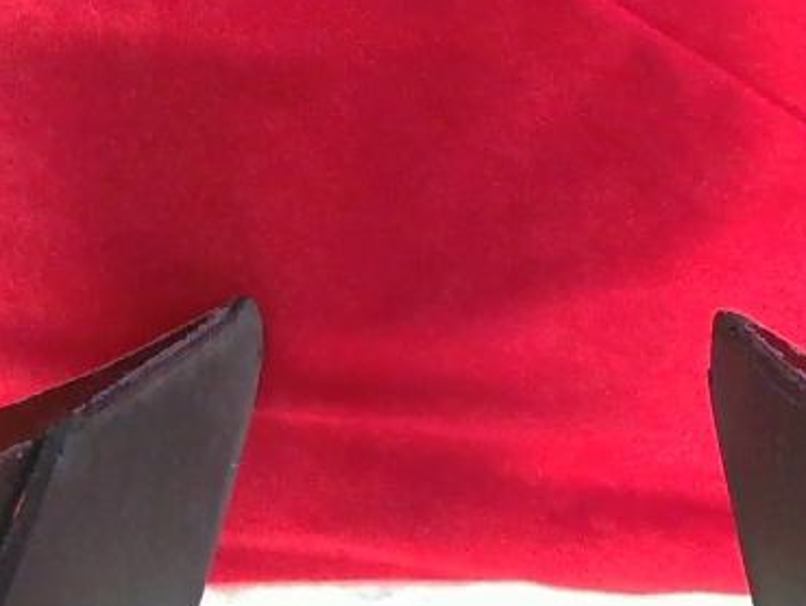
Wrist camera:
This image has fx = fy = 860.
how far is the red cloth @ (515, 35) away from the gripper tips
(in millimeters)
About 51 mm straight-line.
